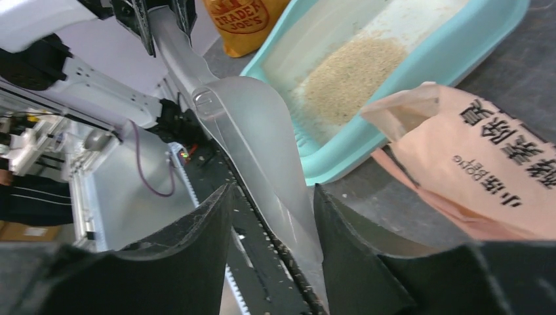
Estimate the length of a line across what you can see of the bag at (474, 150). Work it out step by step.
Actual size ≈ 11.7 cm
Opposite edges: (435, 208), (502, 110)
Size in pixels = √((502 − 435)² + (208 − 110)²) = 119 px
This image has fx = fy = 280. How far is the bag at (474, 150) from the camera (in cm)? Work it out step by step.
Depth = focal length × actual size / size in pixels = 280 × 11.7 / 119 = 27.5 cm
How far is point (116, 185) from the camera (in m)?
0.898
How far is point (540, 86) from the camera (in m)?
0.423
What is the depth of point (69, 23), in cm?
37.3
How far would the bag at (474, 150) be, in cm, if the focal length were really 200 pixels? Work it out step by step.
Depth = focal length × actual size / size in pixels = 200 × 11.7 / 119 = 19.7 cm
